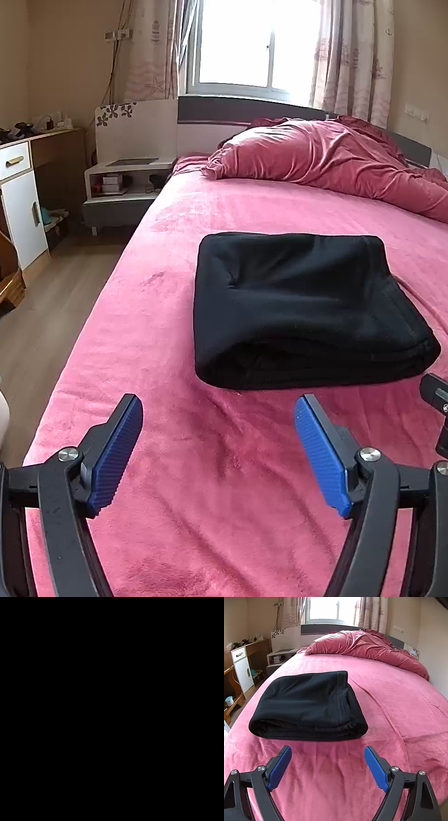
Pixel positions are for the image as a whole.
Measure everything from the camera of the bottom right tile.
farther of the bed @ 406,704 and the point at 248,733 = the bed @ 406,704
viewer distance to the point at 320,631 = 1357 mm
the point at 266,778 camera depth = 52 mm
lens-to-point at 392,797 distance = 40 mm
